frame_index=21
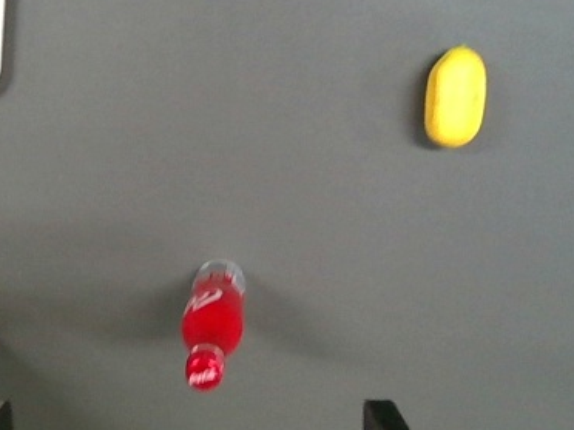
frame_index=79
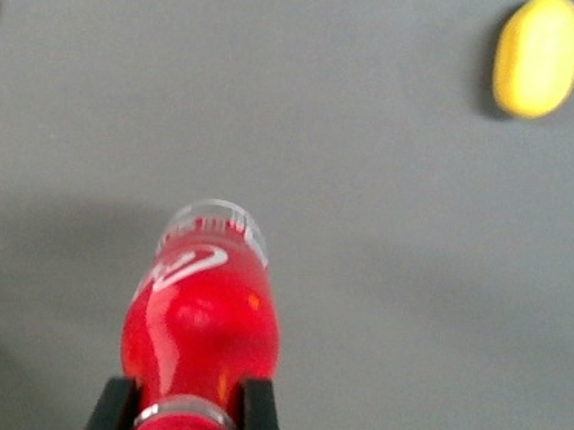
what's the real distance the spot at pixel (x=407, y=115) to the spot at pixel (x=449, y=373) 23.9 cm.
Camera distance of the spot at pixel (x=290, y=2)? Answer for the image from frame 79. 46.2 cm.
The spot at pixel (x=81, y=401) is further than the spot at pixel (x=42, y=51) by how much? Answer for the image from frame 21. 9.0 cm.
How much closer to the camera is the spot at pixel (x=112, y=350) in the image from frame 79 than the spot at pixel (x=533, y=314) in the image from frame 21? 9.5 cm.
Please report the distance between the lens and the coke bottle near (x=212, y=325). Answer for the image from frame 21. 47.4 cm.
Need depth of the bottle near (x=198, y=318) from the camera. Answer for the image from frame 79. 17.0 cm.
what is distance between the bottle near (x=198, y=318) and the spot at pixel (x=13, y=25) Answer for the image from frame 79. 39.0 cm.
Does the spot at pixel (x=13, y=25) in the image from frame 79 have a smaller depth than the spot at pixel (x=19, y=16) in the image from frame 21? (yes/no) Yes.
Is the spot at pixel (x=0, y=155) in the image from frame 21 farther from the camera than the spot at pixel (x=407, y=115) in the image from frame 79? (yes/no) Yes.
